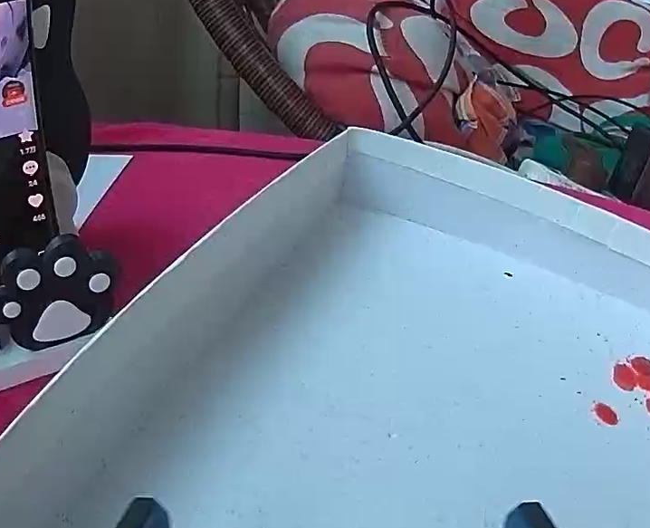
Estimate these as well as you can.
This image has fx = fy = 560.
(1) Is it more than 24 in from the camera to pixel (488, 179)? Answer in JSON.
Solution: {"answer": false}
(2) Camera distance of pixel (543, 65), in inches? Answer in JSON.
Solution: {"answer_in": 26.5}
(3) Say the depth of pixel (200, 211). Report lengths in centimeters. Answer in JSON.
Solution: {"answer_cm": 27.8}
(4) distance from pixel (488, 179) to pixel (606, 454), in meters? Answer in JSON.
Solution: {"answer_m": 0.143}
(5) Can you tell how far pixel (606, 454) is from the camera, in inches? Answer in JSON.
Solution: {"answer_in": 6.9}
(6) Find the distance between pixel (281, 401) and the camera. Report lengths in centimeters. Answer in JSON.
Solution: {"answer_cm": 18.0}
